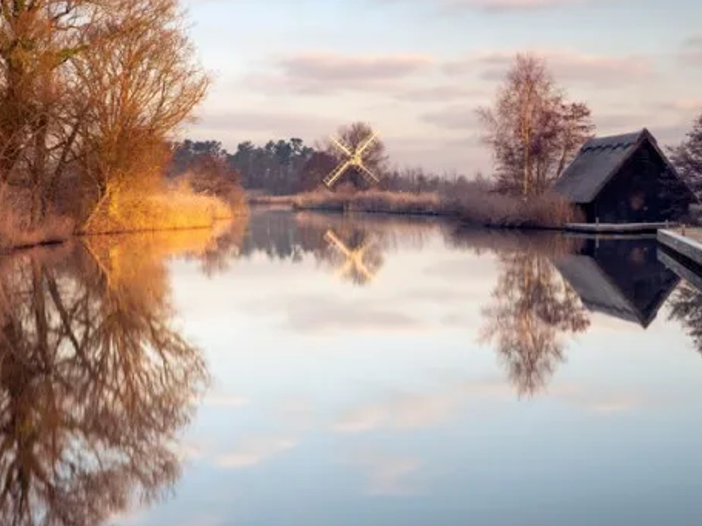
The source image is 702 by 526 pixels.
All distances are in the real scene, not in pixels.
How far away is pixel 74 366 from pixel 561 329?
550 centimetres

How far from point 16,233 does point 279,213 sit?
44.0 m

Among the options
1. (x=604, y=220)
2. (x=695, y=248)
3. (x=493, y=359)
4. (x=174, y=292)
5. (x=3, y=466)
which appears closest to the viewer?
(x=3, y=466)

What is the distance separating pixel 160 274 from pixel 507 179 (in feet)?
87.3

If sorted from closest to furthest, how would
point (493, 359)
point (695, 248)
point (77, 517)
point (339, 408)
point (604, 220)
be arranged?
point (77, 517) → point (339, 408) → point (493, 359) → point (695, 248) → point (604, 220)

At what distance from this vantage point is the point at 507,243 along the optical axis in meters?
29.0

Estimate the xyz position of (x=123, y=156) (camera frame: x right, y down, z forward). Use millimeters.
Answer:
(-6664, -3137, 28919)

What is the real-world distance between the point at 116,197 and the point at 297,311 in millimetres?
18959

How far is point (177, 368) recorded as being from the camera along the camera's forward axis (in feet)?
29.2

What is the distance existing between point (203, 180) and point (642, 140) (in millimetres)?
23130

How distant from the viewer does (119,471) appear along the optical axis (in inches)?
223

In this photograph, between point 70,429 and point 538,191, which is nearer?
point 70,429

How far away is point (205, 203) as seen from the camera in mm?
38646

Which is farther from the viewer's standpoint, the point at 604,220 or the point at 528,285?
the point at 604,220

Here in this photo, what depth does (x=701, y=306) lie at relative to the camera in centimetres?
1403

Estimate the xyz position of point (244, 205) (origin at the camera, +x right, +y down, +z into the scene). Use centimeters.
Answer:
(-607, -327, 5618)

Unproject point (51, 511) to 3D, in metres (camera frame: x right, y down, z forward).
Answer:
(-1.50, 1.24, 5.00)

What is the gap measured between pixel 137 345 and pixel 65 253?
13.7 meters

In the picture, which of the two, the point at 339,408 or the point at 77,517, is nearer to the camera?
the point at 77,517

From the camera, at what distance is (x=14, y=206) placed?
24718mm

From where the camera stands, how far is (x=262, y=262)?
2182 centimetres

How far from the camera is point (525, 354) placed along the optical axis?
970 cm

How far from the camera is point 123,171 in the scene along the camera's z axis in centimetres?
2960
